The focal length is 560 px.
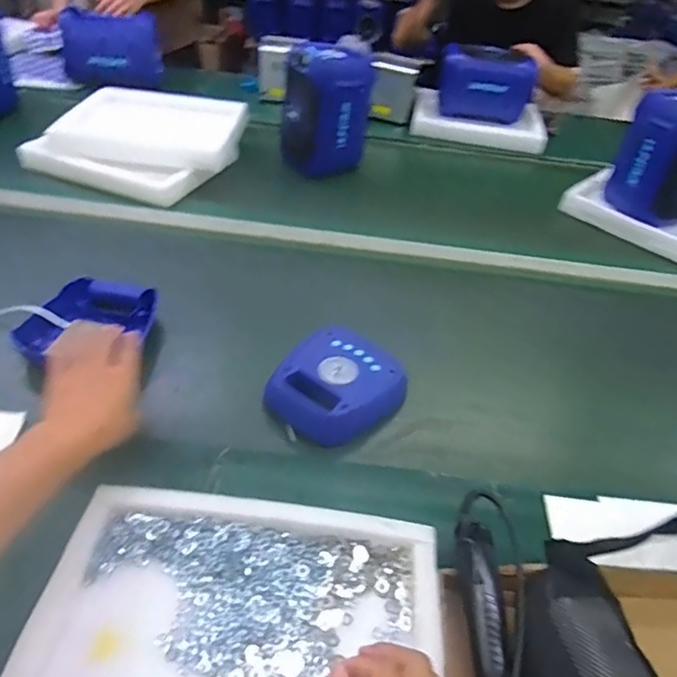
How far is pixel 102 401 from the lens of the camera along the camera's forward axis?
0.584 m

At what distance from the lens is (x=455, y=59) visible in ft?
4.690

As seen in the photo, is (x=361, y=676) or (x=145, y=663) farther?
(x=145, y=663)

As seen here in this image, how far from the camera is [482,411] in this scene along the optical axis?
792 millimetres

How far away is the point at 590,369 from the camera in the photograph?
85.1 cm

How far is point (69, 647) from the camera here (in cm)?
47.5

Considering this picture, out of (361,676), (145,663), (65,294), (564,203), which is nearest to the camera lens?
(361,676)

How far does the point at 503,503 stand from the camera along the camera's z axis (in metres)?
0.652

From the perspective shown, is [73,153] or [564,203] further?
[564,203]

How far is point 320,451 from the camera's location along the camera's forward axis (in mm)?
715

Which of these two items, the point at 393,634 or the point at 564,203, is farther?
the point at 564,203

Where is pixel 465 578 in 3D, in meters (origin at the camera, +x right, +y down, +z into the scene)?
(0.124, 0.235, 0.546)

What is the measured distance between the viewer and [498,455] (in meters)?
0.725

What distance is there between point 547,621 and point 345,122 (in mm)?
1010

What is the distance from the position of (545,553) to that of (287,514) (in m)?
0.274

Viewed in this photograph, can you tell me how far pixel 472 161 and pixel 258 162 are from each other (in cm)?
58.2

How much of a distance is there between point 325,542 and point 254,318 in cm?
40.8

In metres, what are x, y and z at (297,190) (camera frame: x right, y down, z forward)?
(-0.098, -0.356, 1.334)

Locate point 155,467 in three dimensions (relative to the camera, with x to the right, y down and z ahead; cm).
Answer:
(-20.5, 14.5, 62.4)

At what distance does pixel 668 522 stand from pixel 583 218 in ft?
2.580

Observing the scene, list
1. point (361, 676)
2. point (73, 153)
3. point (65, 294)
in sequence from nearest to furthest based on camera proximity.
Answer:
1. point (361, 676)
2. point (65, 294)
3. point (73, 153)

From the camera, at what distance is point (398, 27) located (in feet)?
5.297

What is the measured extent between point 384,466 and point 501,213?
3.200 ft
